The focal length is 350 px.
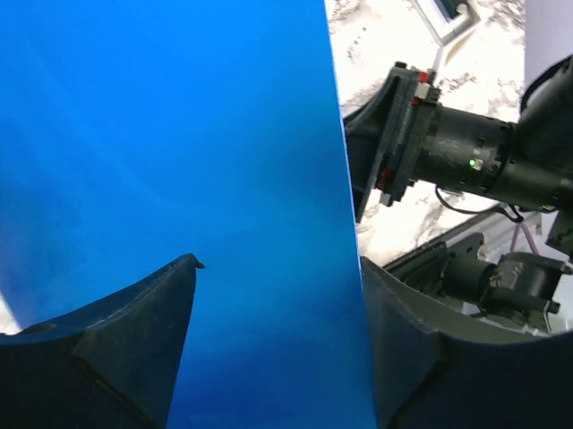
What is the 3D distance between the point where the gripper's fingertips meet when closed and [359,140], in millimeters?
119

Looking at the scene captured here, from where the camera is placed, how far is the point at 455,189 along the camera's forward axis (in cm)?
25.8

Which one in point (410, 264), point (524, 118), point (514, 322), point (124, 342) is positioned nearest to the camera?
point (124, 342)

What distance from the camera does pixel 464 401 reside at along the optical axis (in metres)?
0.061

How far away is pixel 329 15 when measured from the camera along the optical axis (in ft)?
1.137

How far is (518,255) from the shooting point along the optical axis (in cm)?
42.5

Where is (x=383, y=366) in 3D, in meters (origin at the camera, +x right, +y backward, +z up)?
(0.029, -0.109, -0.046)

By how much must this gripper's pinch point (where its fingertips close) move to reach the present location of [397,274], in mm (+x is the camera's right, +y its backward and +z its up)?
(146, -301, -53)

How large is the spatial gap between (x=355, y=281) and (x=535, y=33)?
2.175ft

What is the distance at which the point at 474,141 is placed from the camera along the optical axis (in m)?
0.234

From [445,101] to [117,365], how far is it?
500 mm

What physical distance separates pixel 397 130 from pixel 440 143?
46 mm

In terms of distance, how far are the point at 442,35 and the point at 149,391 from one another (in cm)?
25.4

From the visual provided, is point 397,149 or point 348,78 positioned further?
point 348,78

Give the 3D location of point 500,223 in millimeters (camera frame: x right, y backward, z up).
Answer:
(361, -595, -9)

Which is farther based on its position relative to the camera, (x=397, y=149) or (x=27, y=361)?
(x=397, y=149)

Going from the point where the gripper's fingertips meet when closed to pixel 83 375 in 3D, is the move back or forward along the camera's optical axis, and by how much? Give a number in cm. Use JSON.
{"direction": "back", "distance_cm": 7.8}

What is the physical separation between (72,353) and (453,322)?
80mm

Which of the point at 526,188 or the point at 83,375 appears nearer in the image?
the point at 83,375

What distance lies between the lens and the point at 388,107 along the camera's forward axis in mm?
213

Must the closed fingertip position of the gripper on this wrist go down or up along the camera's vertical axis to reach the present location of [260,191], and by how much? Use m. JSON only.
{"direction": "up", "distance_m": 0.030}

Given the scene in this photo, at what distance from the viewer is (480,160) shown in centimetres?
23.5

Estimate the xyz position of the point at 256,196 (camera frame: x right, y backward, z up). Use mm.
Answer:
(-14, -146, 9)

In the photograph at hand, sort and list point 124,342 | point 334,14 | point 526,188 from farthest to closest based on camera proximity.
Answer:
point 334,14 → point 526,188 → point 124,342

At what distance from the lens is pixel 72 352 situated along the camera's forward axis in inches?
2.66

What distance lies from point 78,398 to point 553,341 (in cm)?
8.2

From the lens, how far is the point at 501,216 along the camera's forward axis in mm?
592
